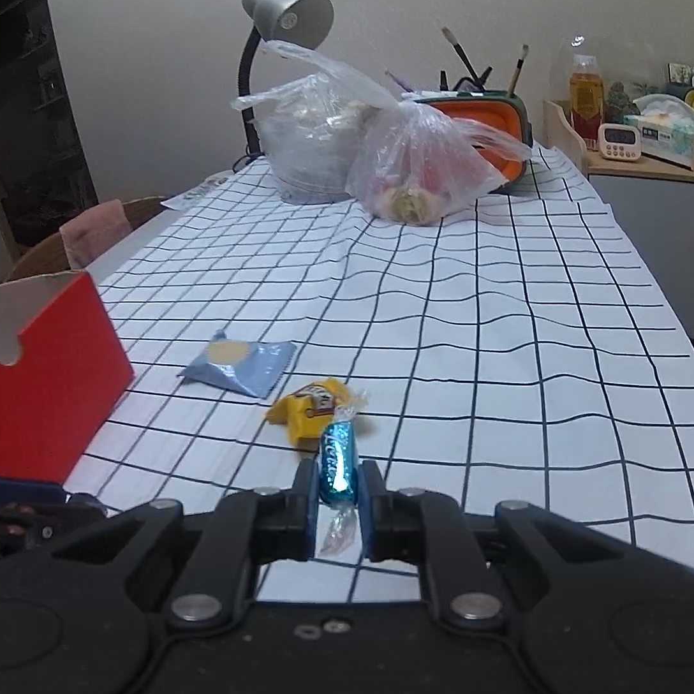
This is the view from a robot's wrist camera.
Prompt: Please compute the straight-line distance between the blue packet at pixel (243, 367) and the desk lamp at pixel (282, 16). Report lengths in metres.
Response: Roughly 0.643 m in a straight line.

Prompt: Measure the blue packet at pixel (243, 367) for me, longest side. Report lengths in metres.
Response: About 0.069 m, I think.

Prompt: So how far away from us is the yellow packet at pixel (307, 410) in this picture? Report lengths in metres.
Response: I'd estimate 0.297 m.

